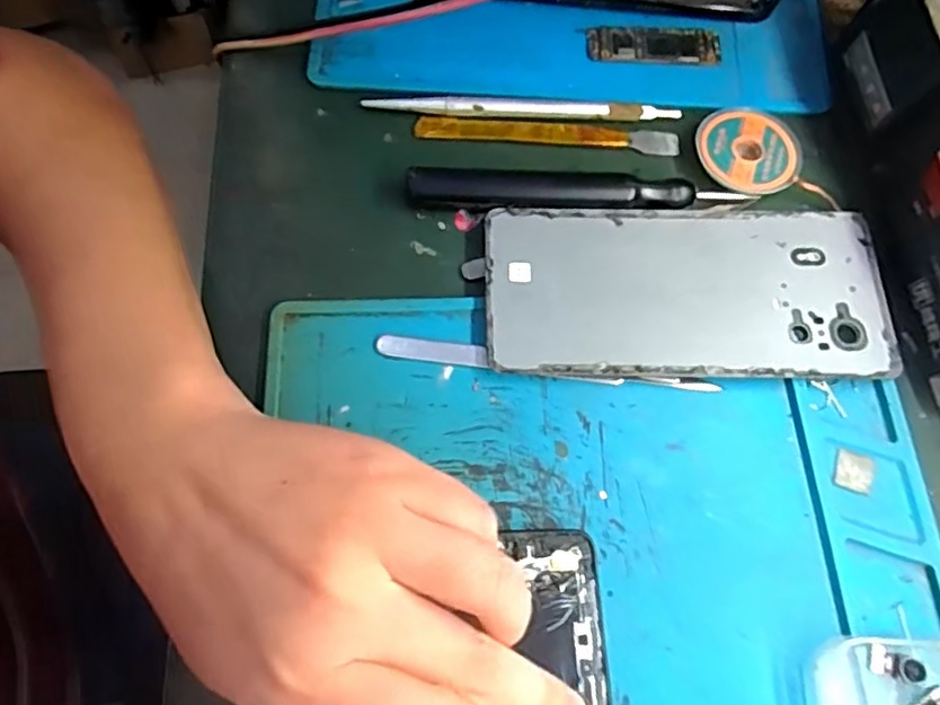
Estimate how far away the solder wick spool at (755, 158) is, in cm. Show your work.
Opposite edges: (696, 152), (801, 152)
Real span parallel to the image plane ~ 4.7 cm
Span in the image = 801 - 696 = 105 px
Focal length ~ 660 px
Distance from the camera = focal length * real span / span in the image = 660 * 4.7 / 105 = 29.5 cm
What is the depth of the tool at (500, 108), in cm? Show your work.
Opposite edges: (359, 104), (682, 112)
Real span parallel to the image plane ~ 14.9 cm
Span in the image = sqrt((682 - 359)**2 + (112 - 104)**2) = 323 px
Distance from the camera = focal length * real span / span in the image = 660 * 14.9 / 323 = 30.4 cm
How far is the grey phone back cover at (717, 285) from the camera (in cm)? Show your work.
Opposite edges: (485, 293), (886, 293)
Real span parallel to the image plane ~ 16.5 cm
Span in the image = 886 - 485 = 401 px
Distance from the camera = focal length * real span / span in the image = 660 * 16.5 / 401 = 27.2 cm
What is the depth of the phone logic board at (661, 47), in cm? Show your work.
Opposite edges: (585, 42), (720, 47)
Real span parallel to the image plane ~ 6.5 cm
Span in the image = sqrt((720 - 585)**2 + (47 - 42)**2) = 135 px
Distance from the camera = focal length * real span / span in the image = 660 * 6.5 / 135 = 31.8 cm
